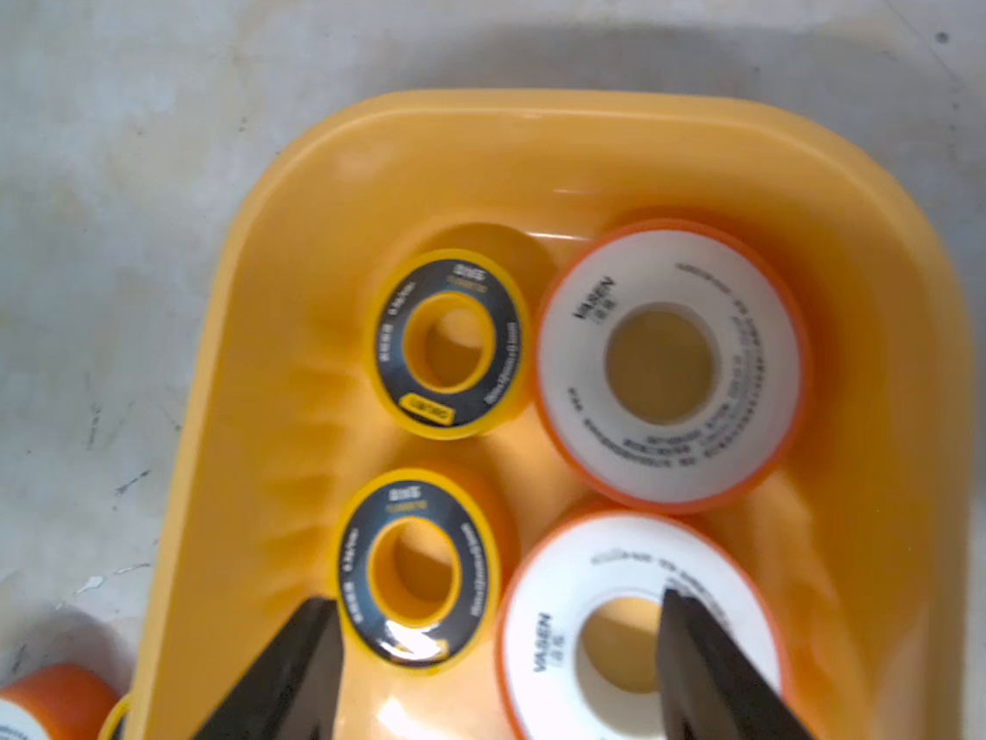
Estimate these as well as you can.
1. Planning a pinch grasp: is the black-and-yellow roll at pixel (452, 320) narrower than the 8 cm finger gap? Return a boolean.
True
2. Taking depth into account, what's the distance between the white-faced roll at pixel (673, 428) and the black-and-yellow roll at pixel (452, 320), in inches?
2.8 in.
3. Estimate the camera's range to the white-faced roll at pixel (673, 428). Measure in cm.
15.2 cm.
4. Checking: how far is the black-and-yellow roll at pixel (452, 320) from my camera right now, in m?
0.185 m.
